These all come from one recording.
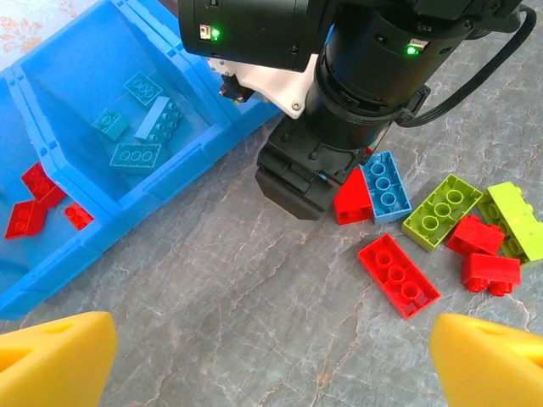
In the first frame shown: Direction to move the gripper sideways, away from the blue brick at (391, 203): left.
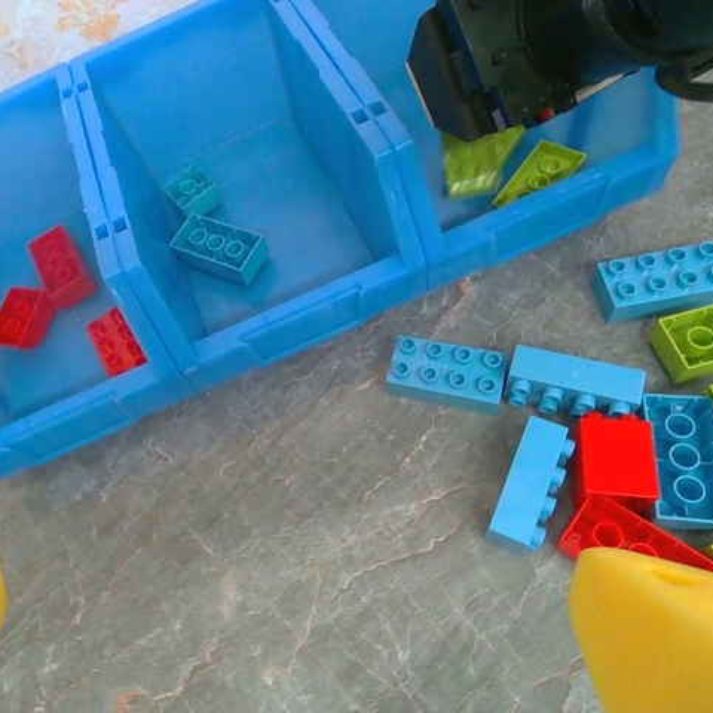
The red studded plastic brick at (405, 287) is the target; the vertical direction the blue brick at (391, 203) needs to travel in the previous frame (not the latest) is down.
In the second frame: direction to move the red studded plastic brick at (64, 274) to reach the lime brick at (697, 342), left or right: right
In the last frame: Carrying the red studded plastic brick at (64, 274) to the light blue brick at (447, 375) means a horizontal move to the right in the frame.
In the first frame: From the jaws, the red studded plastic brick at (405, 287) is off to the right as seen in the photo.
